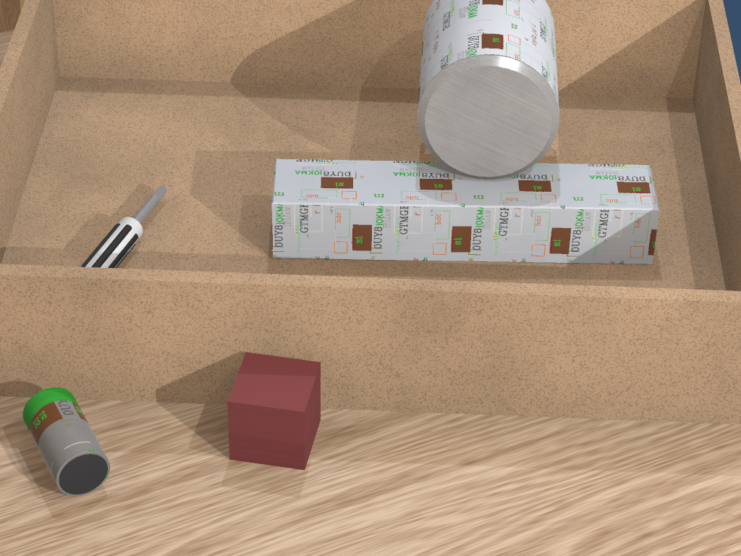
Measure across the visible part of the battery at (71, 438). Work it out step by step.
Physical span ≈ 2.5 cm
Edge pixels: (41, 453), (90, 429)
Span in pixels = √((90 - 41)² + (453 - 429)²) = 55 px
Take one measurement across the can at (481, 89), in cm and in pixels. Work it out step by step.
Physical span ≈ 7.2 cm
Edge pixels: (419, 89), (557, 89)
Span in pixels = 557 - 419 = 138 px
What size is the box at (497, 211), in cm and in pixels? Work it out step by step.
Physical span ≈ 20.3 cm
Edge pixels: (272, 208), (658, 214)
Span in pixels = √((658 - 272)² + (214 - 208)²) = 386 px
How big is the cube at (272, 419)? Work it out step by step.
Physical span ≈ 5.1 cm
Edge pixels: (266, 464), (281, 357)
Span in pixels = √((281 - 266)² + (464 - 357)²) = 108 px
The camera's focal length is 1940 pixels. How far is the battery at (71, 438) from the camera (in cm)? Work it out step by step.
Distance from the camera = focal length × physical span / span in pixels = 1940 × 2.5 / 55 = 88.2 cm
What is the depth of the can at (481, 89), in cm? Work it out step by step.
Distance from the camera = focal length × physical span / span in pixels = 1940 × 7.2 / 138 = 101.2 cm
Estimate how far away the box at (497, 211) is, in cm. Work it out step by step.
Distance from the camera = focal length × physical span / span in pixels = 1940 × 20.3 / 386 = 102.0 cm
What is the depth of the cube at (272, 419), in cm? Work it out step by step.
Distance from the camera = focal length × physical span / span in pixels = 1940 × 5.1 / 108 = 91.6 cm
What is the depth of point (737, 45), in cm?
287.8
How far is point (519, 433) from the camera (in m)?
0.936
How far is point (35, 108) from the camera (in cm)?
111.0
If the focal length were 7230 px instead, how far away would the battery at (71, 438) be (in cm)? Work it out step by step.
Distance from the camera = focal length × physical span / span in pixels = 7230 × 2.5 / 55 = 328.6 cm
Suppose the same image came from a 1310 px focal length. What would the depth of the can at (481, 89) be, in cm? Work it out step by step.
Distance from the camera = focal length × physical span / span in pixels = 1310 × 7.2 / 138 = 68.3 cm
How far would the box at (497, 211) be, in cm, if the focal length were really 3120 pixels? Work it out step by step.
Distance from the camera = focal length × physical span / span in pixels = 3120 × 20.3 / 386 = 164.1 cm
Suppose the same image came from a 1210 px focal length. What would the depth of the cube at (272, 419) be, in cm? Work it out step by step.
Distance from the camera = focal length × physical span / span in pixels = 1210 × 5.1 / 108 = 57.1 cm
